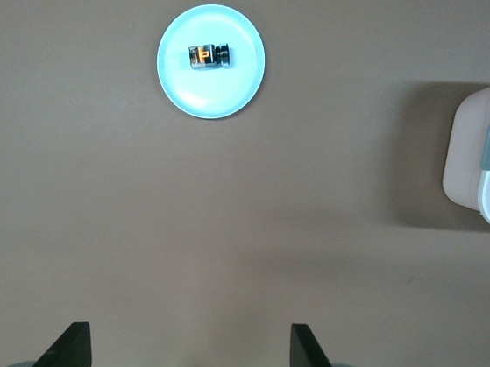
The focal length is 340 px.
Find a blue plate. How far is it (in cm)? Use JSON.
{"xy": [208, 92], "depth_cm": 60.0}
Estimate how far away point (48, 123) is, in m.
0.632
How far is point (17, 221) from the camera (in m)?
0.673
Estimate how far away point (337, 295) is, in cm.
66.6
